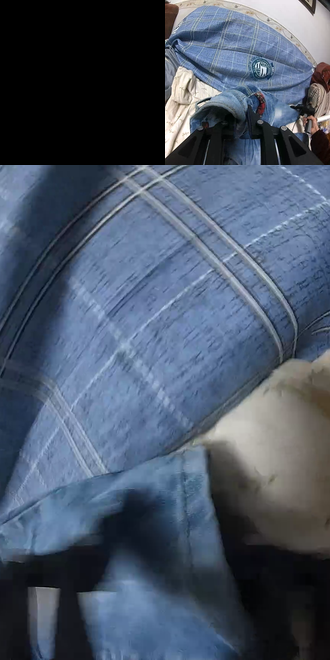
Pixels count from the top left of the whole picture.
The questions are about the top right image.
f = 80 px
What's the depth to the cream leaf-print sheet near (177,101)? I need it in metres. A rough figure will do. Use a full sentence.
Measured from the camera, the cream leaf-print sheet near (177,101) is 0.17 m away.
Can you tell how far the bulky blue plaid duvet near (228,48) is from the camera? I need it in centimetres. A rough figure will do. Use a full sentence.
The bulky blue plaid duvet near (228,48) is at a depth of 35 cm.
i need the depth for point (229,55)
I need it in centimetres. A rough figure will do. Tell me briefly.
The distance between the lens and point (229,55) is 35 cm.
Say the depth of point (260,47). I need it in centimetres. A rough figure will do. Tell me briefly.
Point (260,47) sits 38 cm from the camera.
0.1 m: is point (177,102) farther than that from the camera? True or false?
true
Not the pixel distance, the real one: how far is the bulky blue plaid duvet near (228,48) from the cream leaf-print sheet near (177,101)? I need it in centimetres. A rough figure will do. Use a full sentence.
The distance from the bulky blue plaid duvet near (228,48) to the cream leaf-print sheet near (177,101) is 32 cm.
